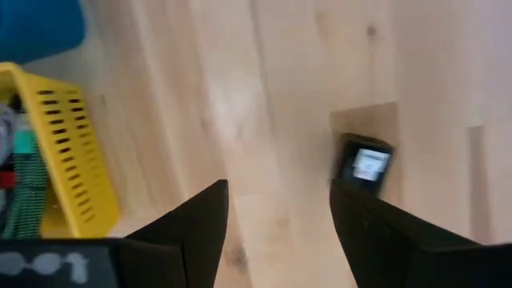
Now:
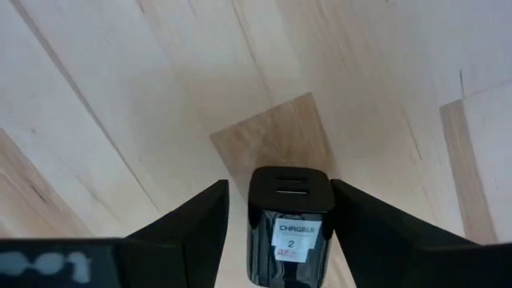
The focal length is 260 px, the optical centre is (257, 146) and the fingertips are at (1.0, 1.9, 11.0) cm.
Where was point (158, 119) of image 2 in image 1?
[303, 96]
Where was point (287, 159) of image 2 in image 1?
[373, 135]
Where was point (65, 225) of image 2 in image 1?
[208, 148]
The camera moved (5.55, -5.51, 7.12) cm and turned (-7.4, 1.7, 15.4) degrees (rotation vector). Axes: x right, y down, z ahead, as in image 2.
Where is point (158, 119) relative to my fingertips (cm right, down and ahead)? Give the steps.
In image 1: (303, 96)
Lens distortion: small
With the camera's turn undone = (303, 96) rotated by (7.4, -1.7, -15.4) degrees = (277, 51)
Shift in x = 277 - 158 = 119 px
Pixels from centre = 277 - 257 = 20 px
Depth = (focal length · move right - pixels from centre · move ahead) / shift = (260 · 5.55 - 20 · 7.12) / 119 = (1443 - 142.4) / 119 = 1300.6 / 119 = 10.9 cm
Right of the camera = (x - centre x) · depth / focal length = (158 - 257) · 10.9 / 260 = -4.2 cm
Down from the camera = (y - centre y) · depth / focal length = (119 - 146) · 10.9 / 260 = -1.1 cm
Offset = (right, down, depth) - fingertips = (-4.2, -1.1, 10.9) - (1.0, 1.9, 11.0) = (-5.2, -3.0, -0.1) cm
Between the fingers? no
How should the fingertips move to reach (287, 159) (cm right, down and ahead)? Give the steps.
In image 1: (373, 135)
Lens distortion: small
With the camera's turn undone = (373, 135) rotated by (7.4, -1.7, -15.4) degrees = (355, 72)
Shift in y = 72 - 159 = -87 px
Pixels from centre = 72 - 146 = -74 px
Depth = (focal length · move down - pixels from centre · move ahead) / shift = (260 · (-5.51) - (-74) · 7.12) / (-87) = (-1432.6 - (-526.88)) / (-87) = -905.72 / (-87) = 10.4 cm
Right of the camera = (x - centre x) · depth / focal length = (287 - 257) · 10.4 / 260 = 1.2 cm
Down from the camera = (y - centre y) · depth / focal length = (159 - 146) · 10.4 / 260 = 0.5 cm
Offset = (right, down, depth) - fingertips = (1.2, 0.5, 10.4) - (1.0, 1.9, 11.0) = (0.2, -1.4, -0.6) cm
Between the fingers? maybe
